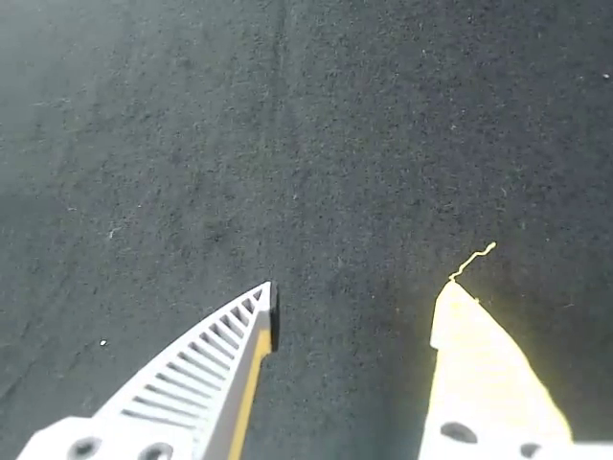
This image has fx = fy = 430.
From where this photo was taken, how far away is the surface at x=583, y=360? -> 14.2 cm
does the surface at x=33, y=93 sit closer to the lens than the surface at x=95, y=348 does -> no
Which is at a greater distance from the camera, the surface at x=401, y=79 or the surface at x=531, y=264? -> the surface at x=401, y=79
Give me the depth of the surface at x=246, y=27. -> 24.3 cm
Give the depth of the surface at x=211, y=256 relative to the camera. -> 19.5 cm
